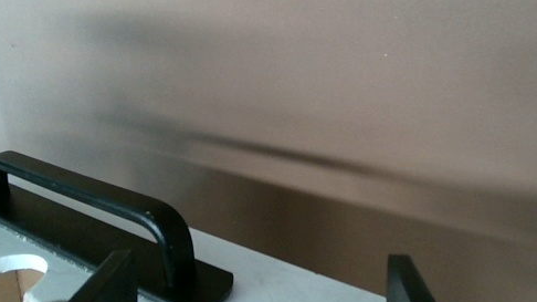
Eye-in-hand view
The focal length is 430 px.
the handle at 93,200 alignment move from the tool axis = Left 7.9cm / up 1.4cm.
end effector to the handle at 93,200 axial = 3.0cm.
